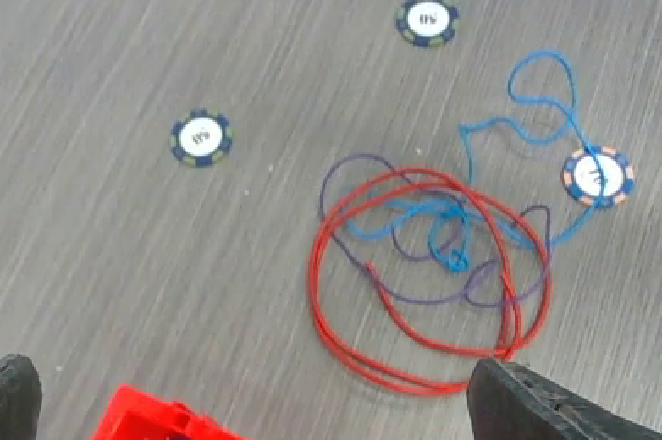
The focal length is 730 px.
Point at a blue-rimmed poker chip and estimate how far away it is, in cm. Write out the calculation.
Location: (202, 134)
Opposite edges: (180, 159), (222, 117)
Span in pixels = sqrt((222 - 180)^2 + (159 - 117)^2) = 59 px
Actual span: about 3.8 cm
Distance from the camera = focal length * actual span / span in pixels = 730 * 3.8 / 59 = 47.0 cm
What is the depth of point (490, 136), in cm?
44.9
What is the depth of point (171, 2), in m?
0.507
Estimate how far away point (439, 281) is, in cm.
42.2
